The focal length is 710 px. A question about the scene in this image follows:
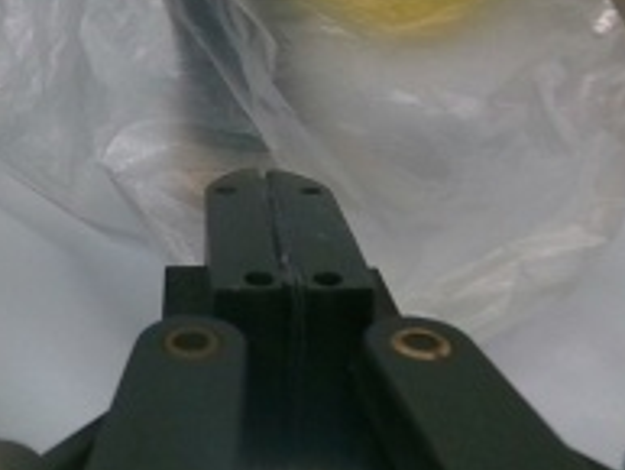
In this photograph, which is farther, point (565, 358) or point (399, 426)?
point (565, 358)

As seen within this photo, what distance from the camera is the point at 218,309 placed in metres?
0.084

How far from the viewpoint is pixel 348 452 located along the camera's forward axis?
83 millimetres

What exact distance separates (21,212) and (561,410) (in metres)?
0.232

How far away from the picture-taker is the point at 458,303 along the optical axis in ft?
0.697

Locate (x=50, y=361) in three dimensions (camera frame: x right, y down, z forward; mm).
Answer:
(-92, 45, 240)

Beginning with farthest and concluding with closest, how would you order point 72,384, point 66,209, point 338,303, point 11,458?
point 66,209 → point 72,384 → point 338,303 → point 11,458

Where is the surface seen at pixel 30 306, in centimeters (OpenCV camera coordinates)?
(-10.9, 2.8, 26.2)

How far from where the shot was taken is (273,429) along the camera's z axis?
3.31 inches

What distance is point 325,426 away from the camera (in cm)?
8.5

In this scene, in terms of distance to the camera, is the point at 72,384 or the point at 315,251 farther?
the point at 72,384

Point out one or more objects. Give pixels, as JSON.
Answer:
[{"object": "bag", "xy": [293, 40]}]

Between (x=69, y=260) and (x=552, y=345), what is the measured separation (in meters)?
0.185

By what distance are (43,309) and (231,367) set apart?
0.215 meters

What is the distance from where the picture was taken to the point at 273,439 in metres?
0.084

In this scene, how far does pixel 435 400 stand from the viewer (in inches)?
2.60

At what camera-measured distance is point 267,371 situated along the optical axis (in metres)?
0.084

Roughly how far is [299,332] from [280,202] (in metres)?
0.031
